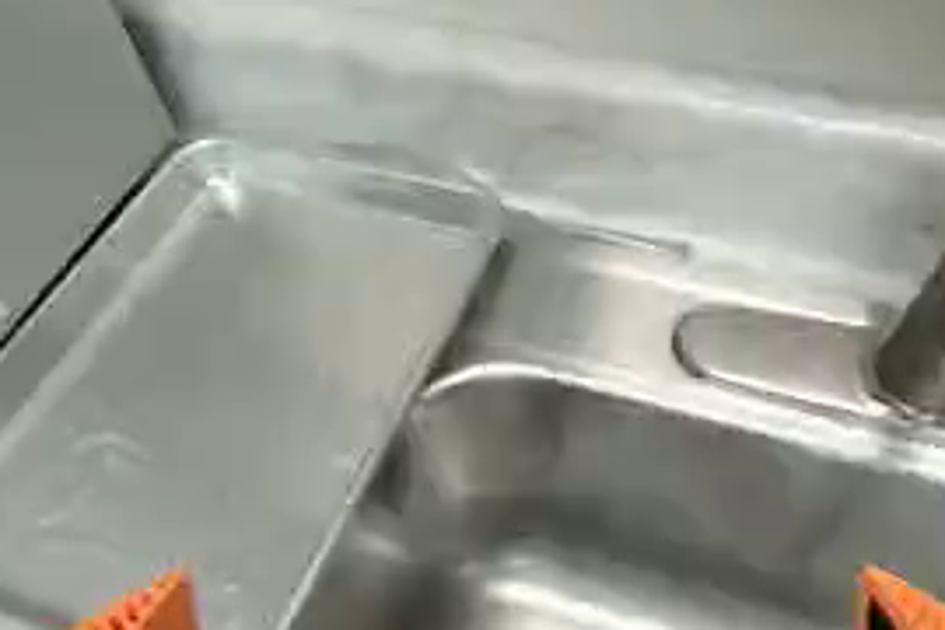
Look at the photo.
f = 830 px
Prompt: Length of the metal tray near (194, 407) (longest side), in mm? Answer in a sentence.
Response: It's about 318 mm long.

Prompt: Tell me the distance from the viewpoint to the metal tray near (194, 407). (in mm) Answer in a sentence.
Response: Its depth is about 464 mm.

